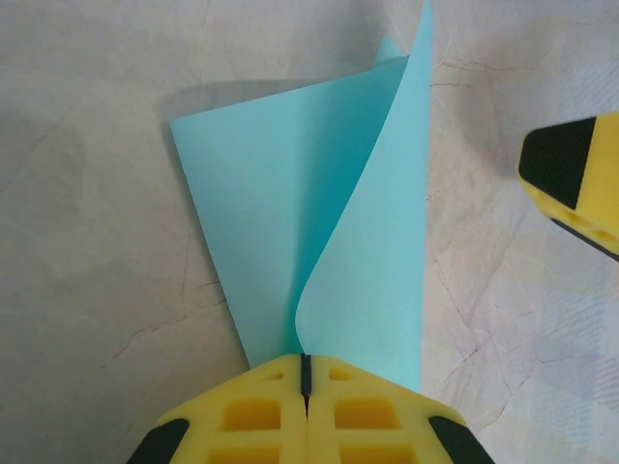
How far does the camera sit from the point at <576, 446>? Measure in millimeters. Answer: 295 millimeters
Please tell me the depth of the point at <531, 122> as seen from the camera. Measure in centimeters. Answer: 17.5 centimeters
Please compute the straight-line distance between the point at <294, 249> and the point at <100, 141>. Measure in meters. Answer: 0.044 meters
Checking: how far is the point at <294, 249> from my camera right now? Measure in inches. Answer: 3.4 inches
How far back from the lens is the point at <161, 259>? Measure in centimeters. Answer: 7.5 centimeters
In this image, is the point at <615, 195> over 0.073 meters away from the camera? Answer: yes
